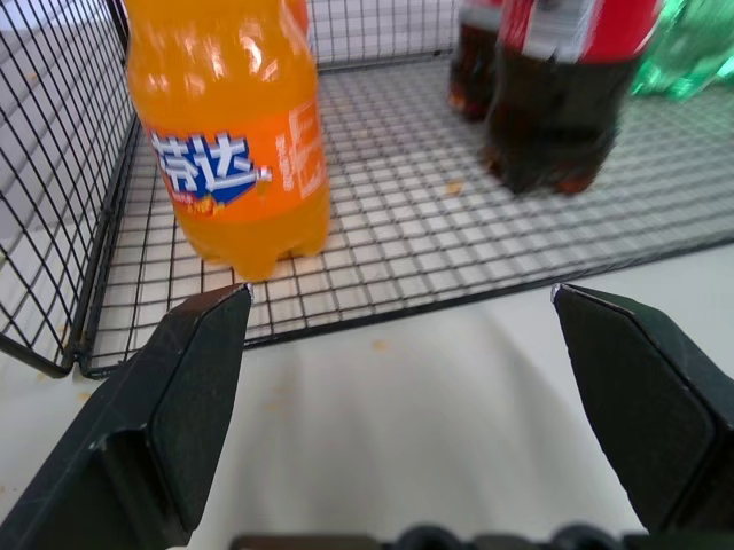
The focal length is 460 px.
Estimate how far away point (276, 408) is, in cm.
14.9
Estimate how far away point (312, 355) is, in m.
0.165
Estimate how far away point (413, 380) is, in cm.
15.6
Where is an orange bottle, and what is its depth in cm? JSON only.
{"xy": [223, 77], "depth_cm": 13.8}
